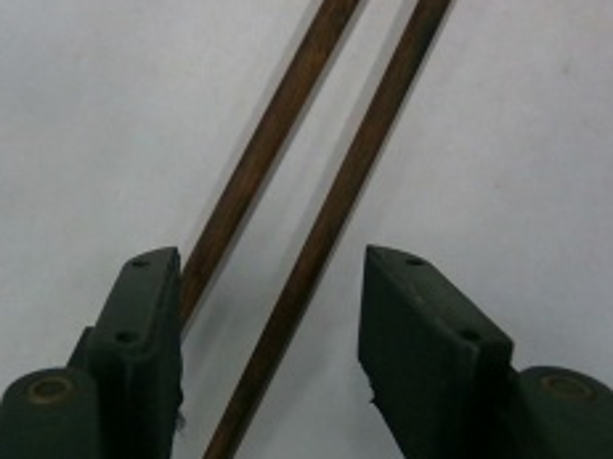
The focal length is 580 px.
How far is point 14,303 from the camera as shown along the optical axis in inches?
4.69

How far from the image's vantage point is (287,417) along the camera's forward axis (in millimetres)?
122

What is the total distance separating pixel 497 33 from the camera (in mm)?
123

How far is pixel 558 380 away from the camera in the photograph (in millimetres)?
74

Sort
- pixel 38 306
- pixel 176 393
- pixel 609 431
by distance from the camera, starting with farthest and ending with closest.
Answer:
1. pixel 38 306
2. pixel 176 393
3. pixel 609 431

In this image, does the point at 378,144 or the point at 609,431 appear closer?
the point at 609,431

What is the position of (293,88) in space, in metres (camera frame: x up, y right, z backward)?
(0.029, -0.003, -0.121)

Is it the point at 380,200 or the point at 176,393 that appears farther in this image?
the point at 380,200

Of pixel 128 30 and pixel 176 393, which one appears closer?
pixel 176 393

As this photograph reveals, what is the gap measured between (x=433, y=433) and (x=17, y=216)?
9.5cm

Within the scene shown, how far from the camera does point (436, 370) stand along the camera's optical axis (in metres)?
0.078

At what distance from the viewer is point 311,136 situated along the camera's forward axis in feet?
0.399

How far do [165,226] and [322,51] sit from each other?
0.049m

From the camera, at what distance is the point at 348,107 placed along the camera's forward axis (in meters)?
0.122

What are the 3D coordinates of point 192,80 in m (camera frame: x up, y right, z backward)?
(0.031, -0.024, -0.120)

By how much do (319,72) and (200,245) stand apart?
43 millimetres

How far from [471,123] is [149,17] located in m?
0.070

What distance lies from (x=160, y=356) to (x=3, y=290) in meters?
0.067

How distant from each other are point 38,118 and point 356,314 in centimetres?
8.0

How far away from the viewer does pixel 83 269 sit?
0.120m

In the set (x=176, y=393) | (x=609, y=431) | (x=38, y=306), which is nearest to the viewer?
(x=609, y=431)

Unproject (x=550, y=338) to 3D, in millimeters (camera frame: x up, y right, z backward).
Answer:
(-22, 49, -124)

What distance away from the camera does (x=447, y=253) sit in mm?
123
